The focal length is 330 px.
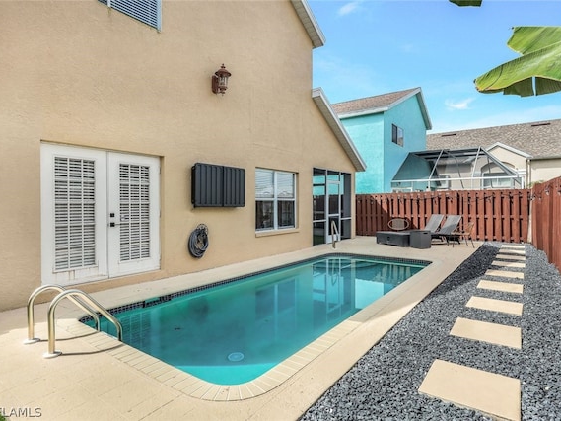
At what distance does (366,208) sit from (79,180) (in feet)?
43.4

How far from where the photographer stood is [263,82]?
1032 centimetres

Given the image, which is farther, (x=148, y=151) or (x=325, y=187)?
(x=325, y=187)

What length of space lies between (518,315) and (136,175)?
289 inches

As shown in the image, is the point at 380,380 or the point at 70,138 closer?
the point at 380,380

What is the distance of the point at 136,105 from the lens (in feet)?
22.7

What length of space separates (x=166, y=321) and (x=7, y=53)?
494 centimetres

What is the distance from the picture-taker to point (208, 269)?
8.44 m

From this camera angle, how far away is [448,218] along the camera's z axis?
13295mm

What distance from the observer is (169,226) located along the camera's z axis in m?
7.54

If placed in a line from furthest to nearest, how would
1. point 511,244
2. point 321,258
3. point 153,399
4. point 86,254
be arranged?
point 511,244
point 321,258
point 86,254
point 153,399

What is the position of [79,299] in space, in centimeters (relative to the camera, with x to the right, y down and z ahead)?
(-335, 148, 555)

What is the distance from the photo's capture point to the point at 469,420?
8.13 ft

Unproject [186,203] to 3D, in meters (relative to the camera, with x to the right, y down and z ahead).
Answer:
(-2.24, -0.17, 7.91)

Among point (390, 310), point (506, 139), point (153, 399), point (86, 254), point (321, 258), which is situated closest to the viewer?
point (153, 399)

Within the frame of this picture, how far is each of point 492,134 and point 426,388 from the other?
32.1m

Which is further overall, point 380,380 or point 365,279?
point 365,279

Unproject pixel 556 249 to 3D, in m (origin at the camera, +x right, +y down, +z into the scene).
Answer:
(6.55, 0.93, 7.66)

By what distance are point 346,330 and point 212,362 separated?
5.82ft

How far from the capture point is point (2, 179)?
17.2ft

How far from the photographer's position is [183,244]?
7.84 meters

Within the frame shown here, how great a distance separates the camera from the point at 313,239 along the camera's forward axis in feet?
42.4

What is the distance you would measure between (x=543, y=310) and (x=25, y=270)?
8.26 m
